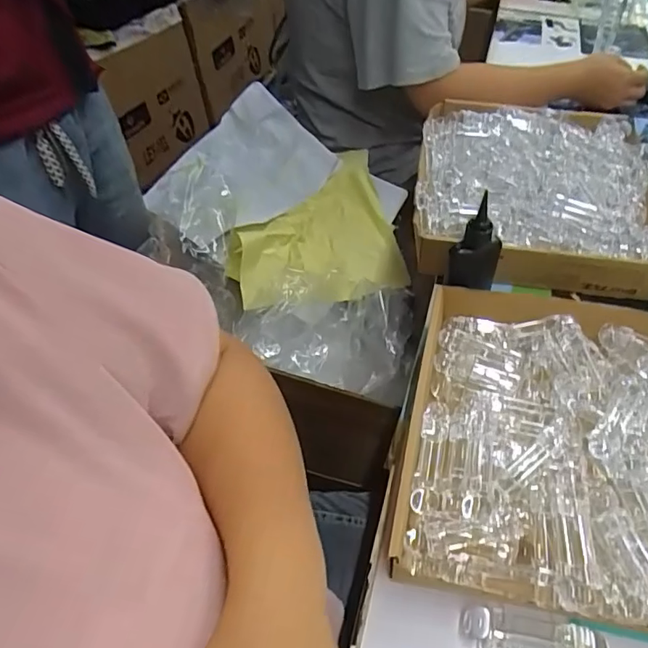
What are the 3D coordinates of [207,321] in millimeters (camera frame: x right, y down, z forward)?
(-72, -1, 343)

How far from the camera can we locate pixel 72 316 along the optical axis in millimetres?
252

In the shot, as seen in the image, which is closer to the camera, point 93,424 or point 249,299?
point 93,424

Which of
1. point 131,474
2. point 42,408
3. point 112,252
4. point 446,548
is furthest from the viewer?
point 446,548

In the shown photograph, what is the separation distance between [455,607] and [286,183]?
736 mm

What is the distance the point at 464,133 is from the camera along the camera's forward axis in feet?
2.123

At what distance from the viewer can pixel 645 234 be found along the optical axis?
1.719 ft

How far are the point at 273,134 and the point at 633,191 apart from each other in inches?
22.77

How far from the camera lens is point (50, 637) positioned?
0.202 meters

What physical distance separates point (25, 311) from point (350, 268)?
25.01 inches

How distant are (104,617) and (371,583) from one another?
216mm

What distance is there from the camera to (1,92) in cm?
59.7

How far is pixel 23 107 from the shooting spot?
0.598 metres

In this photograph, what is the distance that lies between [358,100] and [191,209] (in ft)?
1.238

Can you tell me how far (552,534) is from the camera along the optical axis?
1.194 feet

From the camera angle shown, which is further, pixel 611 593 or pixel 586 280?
pixel 586 280

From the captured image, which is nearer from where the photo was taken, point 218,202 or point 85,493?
point 85,493

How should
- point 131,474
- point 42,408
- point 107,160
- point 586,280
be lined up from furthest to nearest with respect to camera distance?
point 107,160 → point 586,280 → point 131,474 → point 42,408

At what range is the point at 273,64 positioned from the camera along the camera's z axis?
7.570 feet

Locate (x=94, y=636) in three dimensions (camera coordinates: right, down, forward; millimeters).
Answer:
(-89, 124, 212)

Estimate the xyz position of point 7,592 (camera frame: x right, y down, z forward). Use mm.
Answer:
(-112, 97, 199)

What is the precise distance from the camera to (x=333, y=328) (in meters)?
0.748

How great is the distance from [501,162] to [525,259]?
0.491ft
